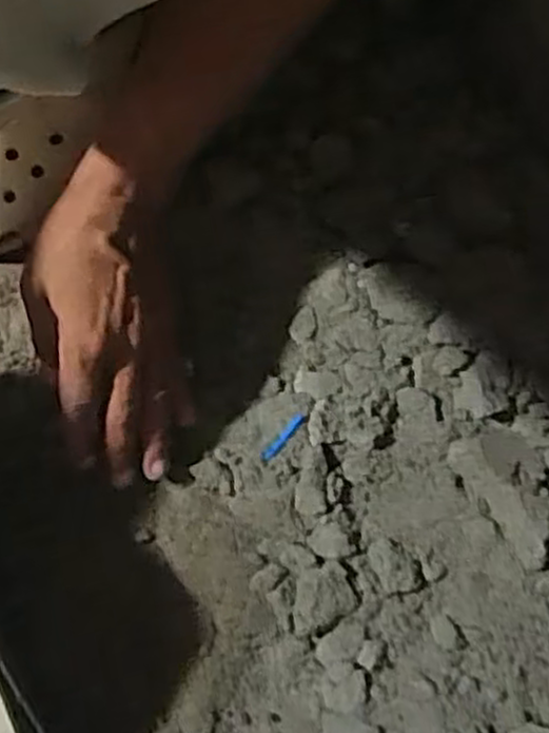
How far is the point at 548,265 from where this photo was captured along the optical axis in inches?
20.75

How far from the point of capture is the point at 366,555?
0.498 meters

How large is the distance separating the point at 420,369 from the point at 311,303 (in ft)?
0.261

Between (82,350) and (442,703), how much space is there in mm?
286

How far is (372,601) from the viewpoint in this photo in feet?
1.623

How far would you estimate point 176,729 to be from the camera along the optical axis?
0.482 m

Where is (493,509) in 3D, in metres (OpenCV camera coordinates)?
(0.128, 0.083, 0.507)

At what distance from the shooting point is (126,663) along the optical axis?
484mm

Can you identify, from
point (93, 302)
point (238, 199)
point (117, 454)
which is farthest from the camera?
point (238, 199)

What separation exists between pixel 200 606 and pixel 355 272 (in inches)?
8.98

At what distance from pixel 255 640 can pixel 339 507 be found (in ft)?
0.303

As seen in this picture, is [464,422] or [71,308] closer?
[71,308]

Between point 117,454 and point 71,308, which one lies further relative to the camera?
point 117,454

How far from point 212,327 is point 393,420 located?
4.98 inches

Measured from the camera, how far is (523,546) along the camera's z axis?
503 mm

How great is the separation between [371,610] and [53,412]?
0.227 m

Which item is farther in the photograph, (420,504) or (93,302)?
(420,504)

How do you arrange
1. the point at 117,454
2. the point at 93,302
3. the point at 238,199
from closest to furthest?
1. the point at 93,302
2. the point at 117,454
3. the point at 238,199

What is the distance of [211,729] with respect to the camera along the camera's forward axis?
0.486 meters

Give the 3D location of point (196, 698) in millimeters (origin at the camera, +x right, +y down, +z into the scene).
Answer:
(-47, 191, 487)

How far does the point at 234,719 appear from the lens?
489 millimetres

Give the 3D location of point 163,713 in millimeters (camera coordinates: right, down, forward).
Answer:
(-65, 198, 482)

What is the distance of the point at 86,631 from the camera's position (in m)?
0.482
